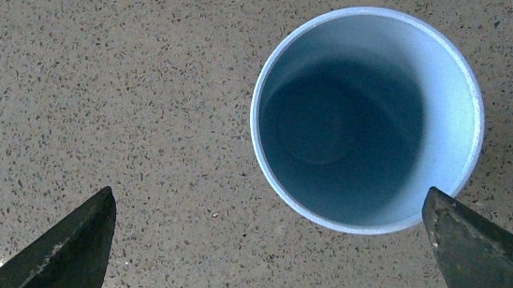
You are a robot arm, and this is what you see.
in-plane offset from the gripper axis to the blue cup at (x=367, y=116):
2.9 inches to the right, 1.6 inches down
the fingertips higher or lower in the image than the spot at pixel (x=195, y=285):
higher
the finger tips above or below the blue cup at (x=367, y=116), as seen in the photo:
below
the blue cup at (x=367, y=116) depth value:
8.8 inches
